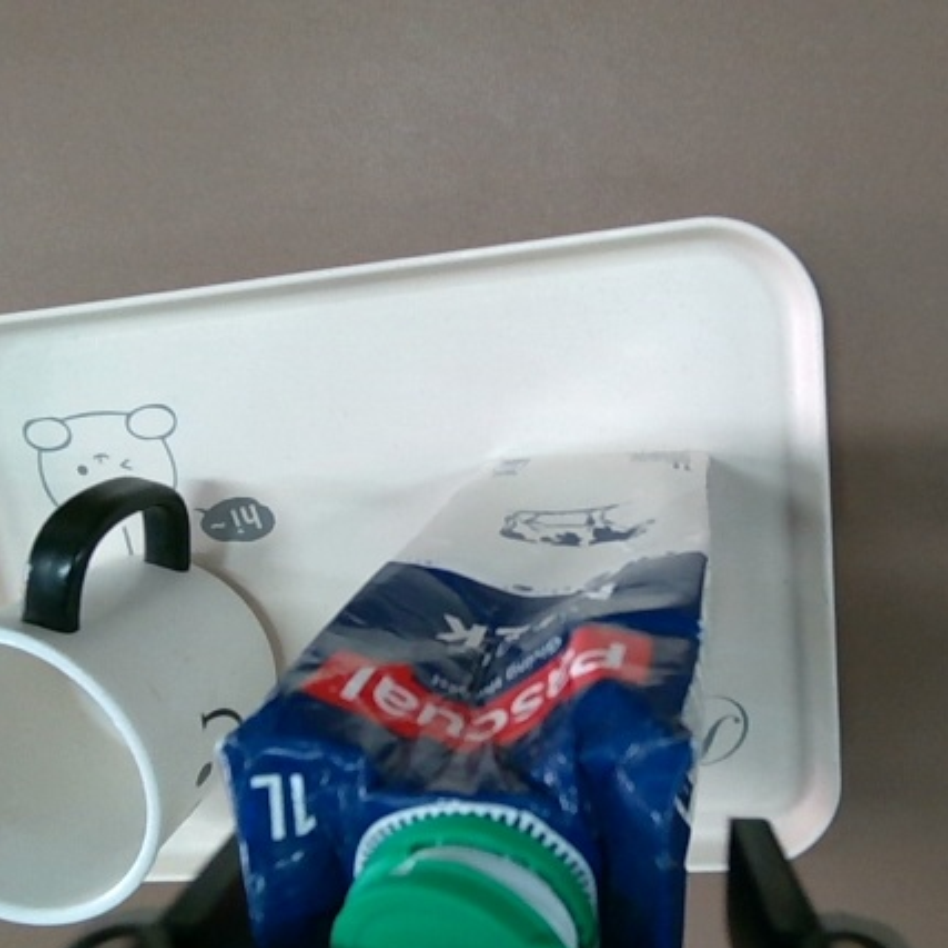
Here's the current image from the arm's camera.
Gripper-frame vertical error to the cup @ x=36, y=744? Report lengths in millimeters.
down 27
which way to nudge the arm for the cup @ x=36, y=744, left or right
left
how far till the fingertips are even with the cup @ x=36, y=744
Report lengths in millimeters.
128
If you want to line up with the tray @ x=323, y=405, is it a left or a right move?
left
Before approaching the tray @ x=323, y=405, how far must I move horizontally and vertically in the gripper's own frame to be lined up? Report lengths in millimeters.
left 72; up 89
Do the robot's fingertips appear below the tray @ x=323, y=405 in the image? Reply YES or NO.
YES
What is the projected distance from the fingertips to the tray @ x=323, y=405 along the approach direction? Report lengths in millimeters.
138
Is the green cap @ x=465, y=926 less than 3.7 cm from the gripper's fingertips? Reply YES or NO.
NO
